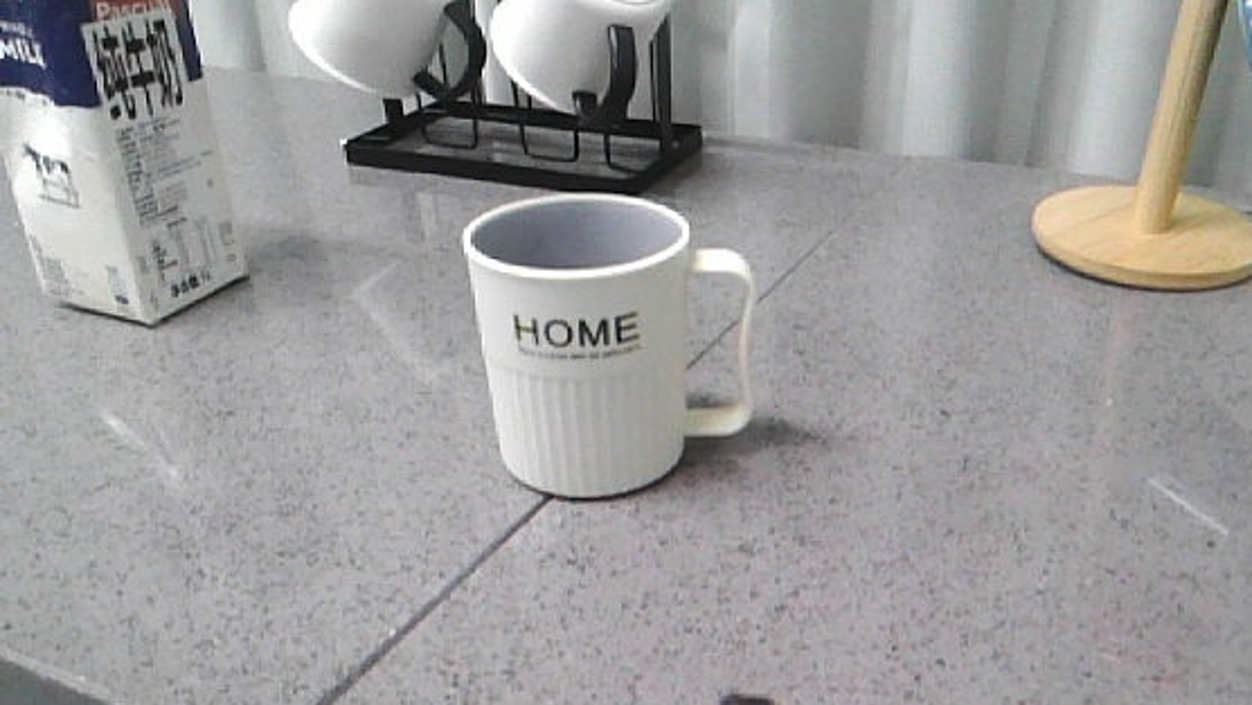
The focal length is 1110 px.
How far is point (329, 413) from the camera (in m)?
0.49
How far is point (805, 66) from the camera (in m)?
0.80
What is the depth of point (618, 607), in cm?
37.7
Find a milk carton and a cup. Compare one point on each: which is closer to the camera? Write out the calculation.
Milk carton: pixel (106, 129), depth: about 51.1 cm
Cup: pixel (577, 275), depth: about 37.3 cm
Depths: 37.3 < 51.1
Closer: cup
